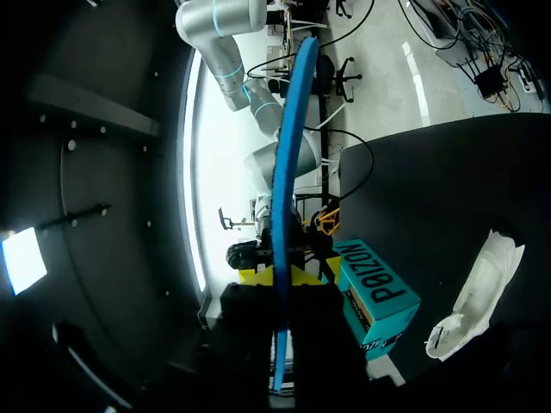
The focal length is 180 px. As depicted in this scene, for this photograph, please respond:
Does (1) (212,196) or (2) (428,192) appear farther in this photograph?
(1) (212,196)

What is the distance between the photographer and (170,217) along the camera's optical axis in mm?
2752

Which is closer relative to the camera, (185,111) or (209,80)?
(185,111)

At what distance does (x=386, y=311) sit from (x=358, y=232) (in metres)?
0.431

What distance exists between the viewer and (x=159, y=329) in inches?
80.42

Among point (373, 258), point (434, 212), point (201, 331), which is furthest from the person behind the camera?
point (201, 331)

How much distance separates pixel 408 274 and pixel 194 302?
12.247ft

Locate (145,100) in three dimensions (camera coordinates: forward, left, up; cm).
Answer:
(215.3, 234.6, 179.9)

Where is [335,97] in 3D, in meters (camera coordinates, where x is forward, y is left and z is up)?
(2.490, -0.905, 1.699)

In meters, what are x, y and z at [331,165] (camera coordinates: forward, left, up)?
(3.078, -0.912, 0.652)

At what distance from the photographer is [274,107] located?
42.7 cm

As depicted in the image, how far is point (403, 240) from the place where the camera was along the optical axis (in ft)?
1.386

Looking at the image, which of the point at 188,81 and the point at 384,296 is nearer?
the point at 384,296

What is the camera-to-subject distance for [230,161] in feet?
9.810

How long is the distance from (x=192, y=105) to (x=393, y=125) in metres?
3.018

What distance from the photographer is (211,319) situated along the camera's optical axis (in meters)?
2.751

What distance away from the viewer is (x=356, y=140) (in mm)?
2065

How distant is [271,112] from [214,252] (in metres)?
3.314

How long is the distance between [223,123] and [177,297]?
11.064ft

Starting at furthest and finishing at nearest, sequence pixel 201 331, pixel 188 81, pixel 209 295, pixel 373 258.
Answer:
pixel 209 295 > pixel 201 331 > pixel 188 81 > pixel 373 258

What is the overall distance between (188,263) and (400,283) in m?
3.258

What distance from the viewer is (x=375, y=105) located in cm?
150.9

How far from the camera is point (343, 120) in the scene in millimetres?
2390
